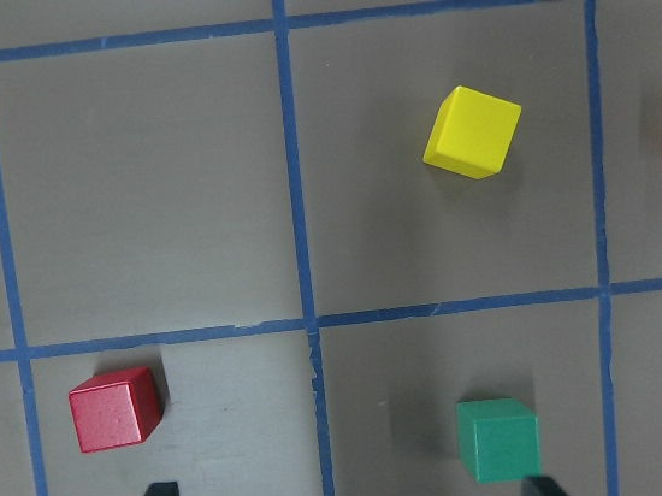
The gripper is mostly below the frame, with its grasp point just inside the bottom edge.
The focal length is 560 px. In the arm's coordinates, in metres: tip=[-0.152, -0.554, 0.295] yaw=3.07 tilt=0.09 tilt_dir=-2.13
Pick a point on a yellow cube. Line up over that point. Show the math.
Yellow cube: at (470, 141)
Spot straight below the gripper: (306, 348)
Offset right in the picture ~ 0.117 m
Offset up in the picture ~ 0.153 m
Picture right, in the arm's axes = (cos(yaw), sin(yaw)) = (cos(3.07), sin(3.07)) = (-0.997, 0.072)
Picture up, in the arm's axes = (-sin(yaw), cos(yaw)) = (-0.072, -0.997)
Move = offset right * picture right + offset up * picture up = 0.117 * (-0.997, 0.072) + 0.153 * (-0.072, -0.997) = (-0.128, -0.144) m
Goal = tip + move = (-0.152, -0.554) + (-0.128, -0.144) = (-0.280, -0.698) m
Distance to move = sqrt((-0.128)**2 + (-0.144)**2) = 0.193 m
Lined up to begin with (within 0.02 m)? 0.193 >= 0.02, so no
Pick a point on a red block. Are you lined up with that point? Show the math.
Red block: at (116, 406)
Spot straight below the gripper: (306, 348)
Offset right in the picture ~ -0.142 m
Offset up in the picture ~ -0.033 m
Picture right, in the arm's axes = (cos(yaw), sin(yaw)) = (cos(3.07), sin(3.07)) = (-0.997, 0.072)
Picture up, in the arm's axes = (-sin(yaw), cos(yaw)) = (-0.072, -0.997)
Move = offset right * picture right + offset up * picture up = -0.142 * (-0.997, 0.072) + (-0.033) * (-0.072, -0.997) = (0.144, 0.023) m
Goal = tip + move = (-0.152, -0.554) + (0.144, 0.023) = (-0.008, -0.531) m
Distance to move = sqrt(0.144**2 + 0.023**2) = 0.146 m
Lined up (within 0.02 m)? 0.146 >= 0.02, so no
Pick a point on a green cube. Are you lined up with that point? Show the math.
Green cube: at (498, 440)
Spot straight below the gripper: (306, 348)
Offset right in the picture ~ 0.140 m
Offset up in the picture ~ -0.065 m
Picture right, in the arm's axes = (cos(yaw), sin(yaw)) = (cos(3.07), sin(3.07)) = (-0.997, 0.072)
Picture up, in the arm's axes = (-sin(yaw), cos(yaw)) = (-0.072, -0.997)
Move = offset right * picture right + offset up * picture up = 0.140 * (-0.997, 0.072) + (-0.065) * (-0.072, -0.997) = (-0.135, 0.075) m
Goal = tip + move = (-0.152, -0.554) + (-0.135, 0.075) = (-0.287, -0.479) m
Distance to move = sqrt((-0.135)**2 + 0.075**2) = 0.154 m
Lined up (within 0.02 m)? 0.154 >= 0.02, so no
